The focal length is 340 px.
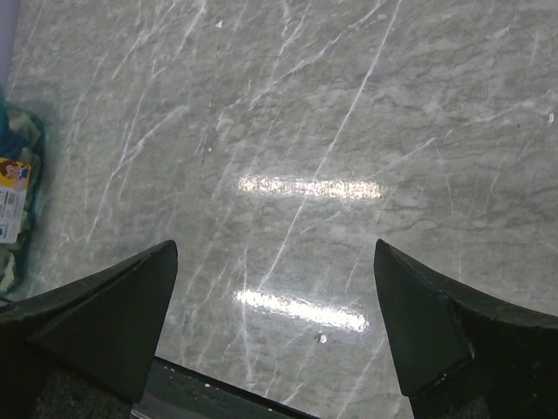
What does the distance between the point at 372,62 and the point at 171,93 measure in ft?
0.860

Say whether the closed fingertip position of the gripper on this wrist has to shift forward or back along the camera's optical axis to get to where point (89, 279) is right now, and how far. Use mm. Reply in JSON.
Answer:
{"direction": "back", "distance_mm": 49}

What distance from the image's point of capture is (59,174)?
541 millimetres

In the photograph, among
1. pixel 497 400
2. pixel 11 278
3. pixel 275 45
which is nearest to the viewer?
pixel 497 400

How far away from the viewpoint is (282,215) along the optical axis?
357 millimetres

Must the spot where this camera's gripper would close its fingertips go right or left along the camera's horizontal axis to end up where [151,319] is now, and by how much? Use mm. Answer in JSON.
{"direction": "left", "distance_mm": 43}

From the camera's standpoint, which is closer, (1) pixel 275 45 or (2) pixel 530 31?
(2) pixel 530 31

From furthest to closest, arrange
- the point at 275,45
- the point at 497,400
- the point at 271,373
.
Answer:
the point at 275,45
the point at 271,373
the point at 497,400

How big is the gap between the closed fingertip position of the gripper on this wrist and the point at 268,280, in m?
0.215

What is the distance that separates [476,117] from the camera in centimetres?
28.6

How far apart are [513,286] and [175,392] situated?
36.2 centimetres

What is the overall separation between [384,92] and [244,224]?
19.5 cm

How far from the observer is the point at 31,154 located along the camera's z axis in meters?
0.546

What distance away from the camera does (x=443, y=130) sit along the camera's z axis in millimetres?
296

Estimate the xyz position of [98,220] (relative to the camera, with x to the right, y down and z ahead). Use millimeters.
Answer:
(-269, 18, 487)

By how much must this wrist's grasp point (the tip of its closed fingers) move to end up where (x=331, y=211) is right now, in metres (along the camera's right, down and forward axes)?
(0.050, -0.015, 0.184)

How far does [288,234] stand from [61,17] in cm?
57.9

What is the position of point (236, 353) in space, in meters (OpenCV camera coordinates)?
(-0.053, 0.156, 0.364)

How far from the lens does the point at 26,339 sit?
65 millimetres

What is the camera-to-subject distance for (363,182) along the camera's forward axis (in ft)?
1.058

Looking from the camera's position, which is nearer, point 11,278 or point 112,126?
point 112,126

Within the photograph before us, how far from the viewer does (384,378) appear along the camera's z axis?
29.6cm

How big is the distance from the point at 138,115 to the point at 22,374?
18.30 inches

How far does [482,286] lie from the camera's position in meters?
0.271

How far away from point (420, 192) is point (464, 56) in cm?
12.4

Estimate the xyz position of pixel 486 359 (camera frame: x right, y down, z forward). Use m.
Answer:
(0.039, 0.029, 0.065)

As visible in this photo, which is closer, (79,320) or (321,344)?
(79,320)
